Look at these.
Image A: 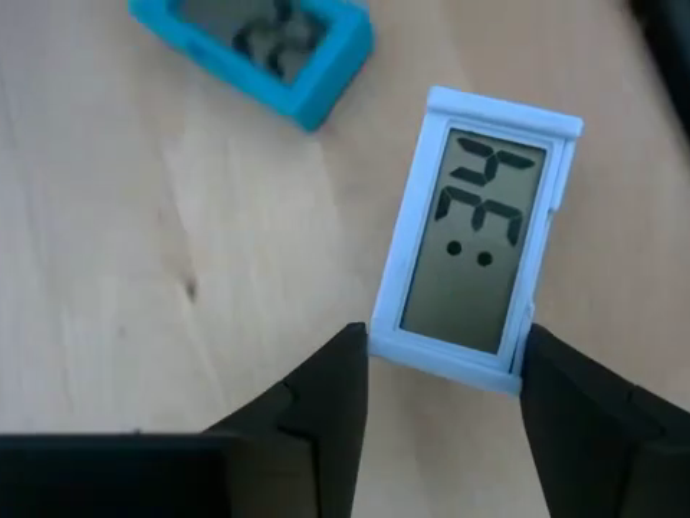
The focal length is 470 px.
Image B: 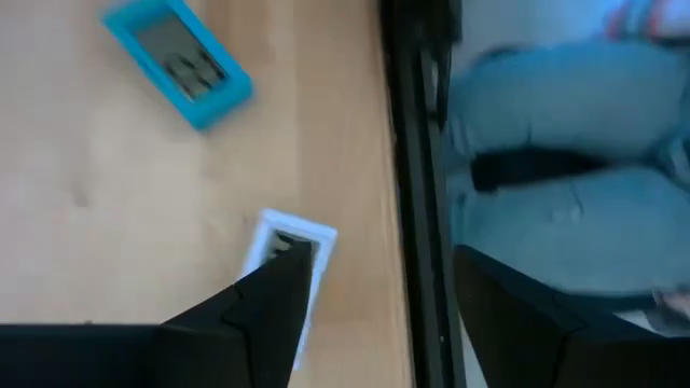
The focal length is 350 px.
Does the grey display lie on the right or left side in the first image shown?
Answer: Right.
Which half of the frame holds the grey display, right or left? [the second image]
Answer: Left.
